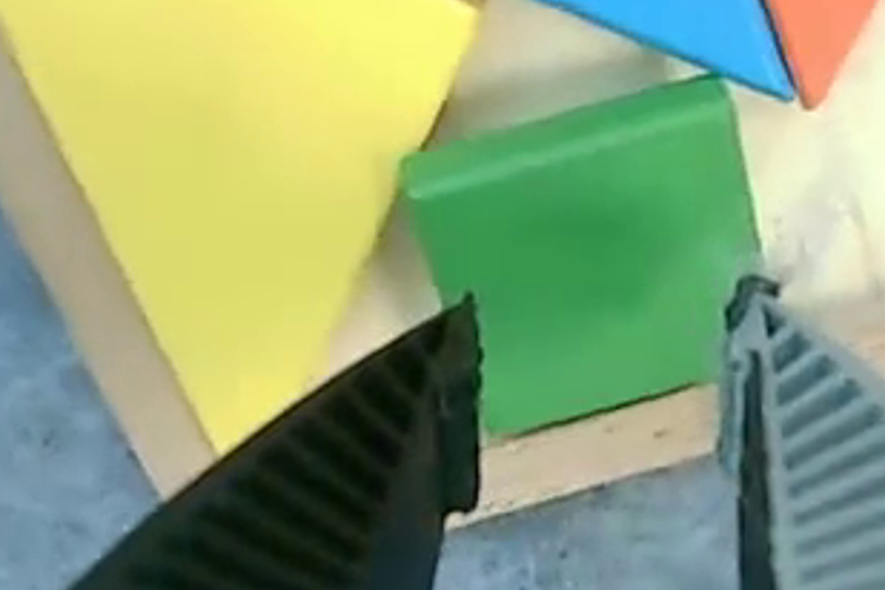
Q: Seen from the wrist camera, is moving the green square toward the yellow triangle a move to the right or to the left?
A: left
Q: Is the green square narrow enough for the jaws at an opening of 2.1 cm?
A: no
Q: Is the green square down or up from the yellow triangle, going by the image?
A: down
